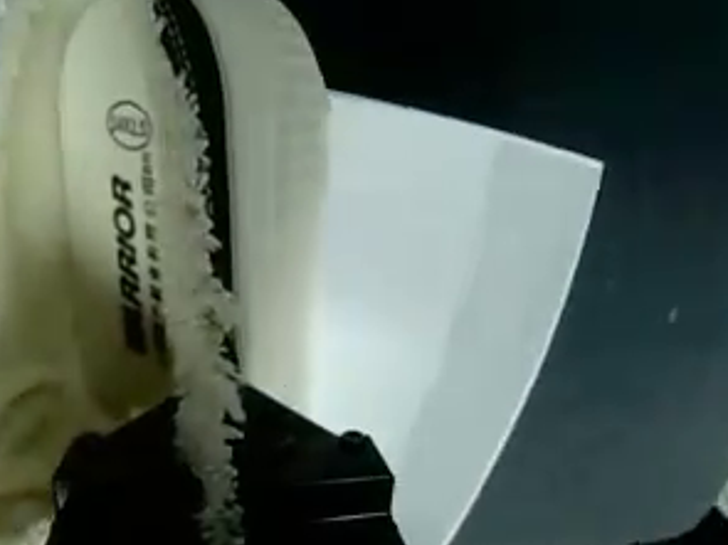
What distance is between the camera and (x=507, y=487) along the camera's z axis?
421 millimetres

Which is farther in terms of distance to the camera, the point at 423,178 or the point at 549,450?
the point at 549,450

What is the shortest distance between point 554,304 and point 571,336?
186 mm

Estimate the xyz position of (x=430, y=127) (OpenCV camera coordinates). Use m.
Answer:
(0.026, -0.051, 0.184)

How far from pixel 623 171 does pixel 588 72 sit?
73 millimetres

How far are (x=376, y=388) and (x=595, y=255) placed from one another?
22.0cm

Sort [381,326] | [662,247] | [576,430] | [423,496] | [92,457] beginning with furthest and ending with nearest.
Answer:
[576,430]
[662,247]
[423,496]
[381,326]
[92,457]

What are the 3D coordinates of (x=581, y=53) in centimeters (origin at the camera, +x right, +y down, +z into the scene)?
(15.6, -13.7, 31.1)

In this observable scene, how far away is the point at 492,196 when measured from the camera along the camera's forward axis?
194mm

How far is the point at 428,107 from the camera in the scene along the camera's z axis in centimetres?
31.8

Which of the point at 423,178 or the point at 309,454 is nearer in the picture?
the point at 309,454

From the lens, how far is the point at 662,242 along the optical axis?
35.7cm

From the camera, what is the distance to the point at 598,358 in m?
0.384

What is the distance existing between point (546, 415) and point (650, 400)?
0.107m

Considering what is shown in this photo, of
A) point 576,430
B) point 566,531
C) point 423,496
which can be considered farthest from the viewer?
point 566,531

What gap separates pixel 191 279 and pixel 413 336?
0.429ft

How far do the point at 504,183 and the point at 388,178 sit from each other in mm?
45

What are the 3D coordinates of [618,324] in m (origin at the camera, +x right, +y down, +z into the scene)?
(0.203, 0.045, 0.376)

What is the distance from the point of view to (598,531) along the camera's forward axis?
45.6 centimetres

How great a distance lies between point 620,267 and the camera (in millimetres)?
361

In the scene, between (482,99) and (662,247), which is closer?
(482,99)

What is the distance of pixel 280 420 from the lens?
94 mm

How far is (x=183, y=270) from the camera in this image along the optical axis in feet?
0.318
